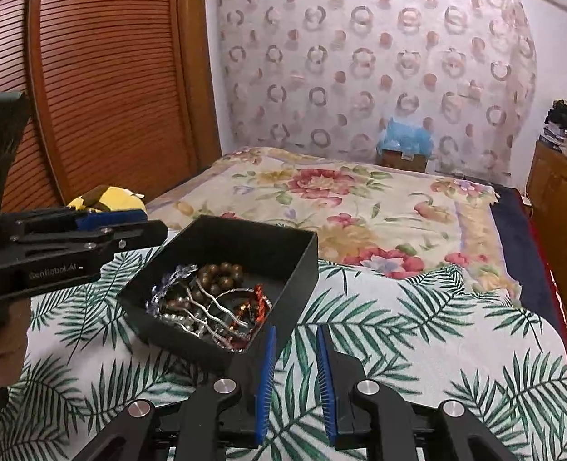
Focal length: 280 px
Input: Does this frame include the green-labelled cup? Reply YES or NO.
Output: NO
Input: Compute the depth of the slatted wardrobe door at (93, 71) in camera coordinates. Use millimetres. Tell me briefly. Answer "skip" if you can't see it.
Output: I'd estimate 720 millimeters.
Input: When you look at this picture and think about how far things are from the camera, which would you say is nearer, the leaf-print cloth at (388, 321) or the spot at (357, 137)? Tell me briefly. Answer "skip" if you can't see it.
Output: The leaf-print cloth at (388, 321) is the nearer one.
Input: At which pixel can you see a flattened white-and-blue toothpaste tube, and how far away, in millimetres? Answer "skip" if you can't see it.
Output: skip
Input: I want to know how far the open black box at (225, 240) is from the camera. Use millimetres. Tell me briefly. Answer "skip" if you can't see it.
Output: The camera is 281 millimeters from the open black box at (225, 240).
